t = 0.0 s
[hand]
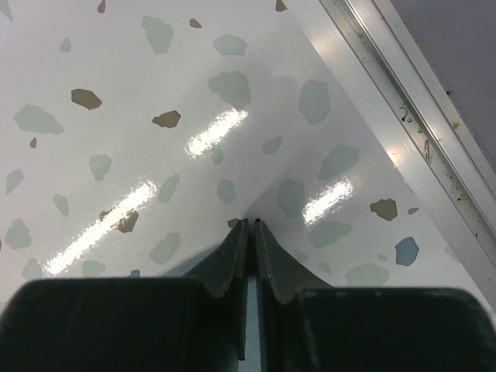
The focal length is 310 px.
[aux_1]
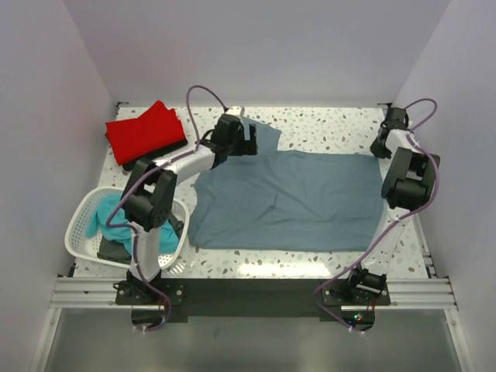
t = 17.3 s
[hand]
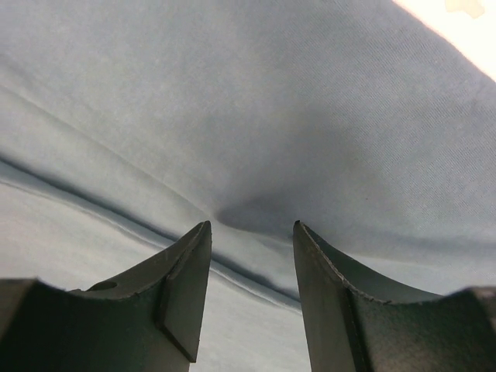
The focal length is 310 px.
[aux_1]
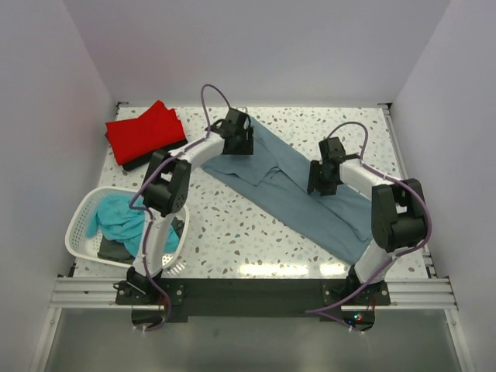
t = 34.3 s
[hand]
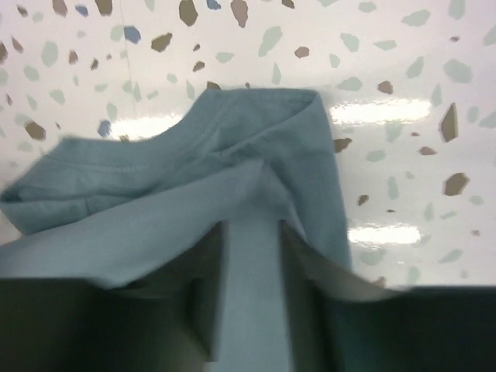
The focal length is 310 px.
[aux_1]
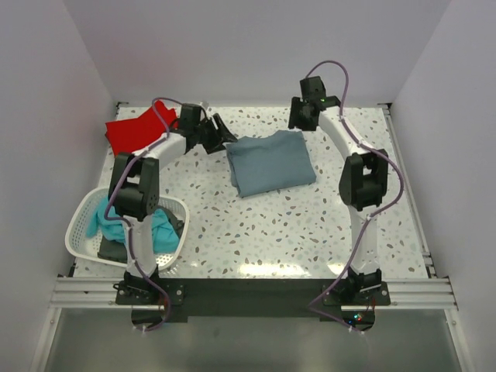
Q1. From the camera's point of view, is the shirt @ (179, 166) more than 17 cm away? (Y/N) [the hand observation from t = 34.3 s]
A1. Y

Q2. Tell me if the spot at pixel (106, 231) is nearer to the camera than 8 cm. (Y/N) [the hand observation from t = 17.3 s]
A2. N

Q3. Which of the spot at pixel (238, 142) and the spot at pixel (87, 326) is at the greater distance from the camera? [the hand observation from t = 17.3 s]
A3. the spot at pixel (238, 142)

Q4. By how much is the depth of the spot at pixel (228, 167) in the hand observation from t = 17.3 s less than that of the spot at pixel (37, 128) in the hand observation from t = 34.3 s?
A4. 12.5 cm

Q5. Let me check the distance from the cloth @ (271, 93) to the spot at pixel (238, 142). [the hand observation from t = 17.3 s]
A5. 2.8 cm

